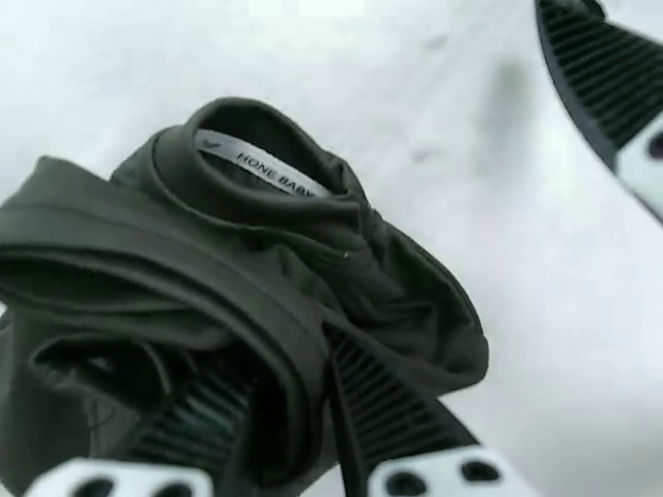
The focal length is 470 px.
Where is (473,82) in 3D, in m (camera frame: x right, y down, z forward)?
(0.044, -0.052, 0.145)

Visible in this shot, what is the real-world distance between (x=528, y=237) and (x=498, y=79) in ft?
0.180

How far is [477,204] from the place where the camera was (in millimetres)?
160

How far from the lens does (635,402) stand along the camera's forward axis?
0.190m

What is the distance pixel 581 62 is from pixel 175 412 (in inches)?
4.24

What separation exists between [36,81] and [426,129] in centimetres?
12.3

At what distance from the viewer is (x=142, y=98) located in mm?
148

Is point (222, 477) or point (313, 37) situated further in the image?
point (313, 37)

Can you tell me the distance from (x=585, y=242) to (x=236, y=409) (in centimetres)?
13.4

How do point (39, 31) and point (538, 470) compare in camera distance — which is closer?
point (39, 31)

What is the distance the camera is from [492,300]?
0.569ft

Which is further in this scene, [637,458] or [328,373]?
[637,458]

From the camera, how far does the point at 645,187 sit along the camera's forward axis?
79 millimetres

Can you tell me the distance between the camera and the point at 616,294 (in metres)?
0.172

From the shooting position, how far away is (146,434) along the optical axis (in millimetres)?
82

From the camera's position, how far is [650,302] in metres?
0.173

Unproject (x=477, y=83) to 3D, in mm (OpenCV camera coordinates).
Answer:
(45, -51, 145)

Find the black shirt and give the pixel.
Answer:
[258, 238]
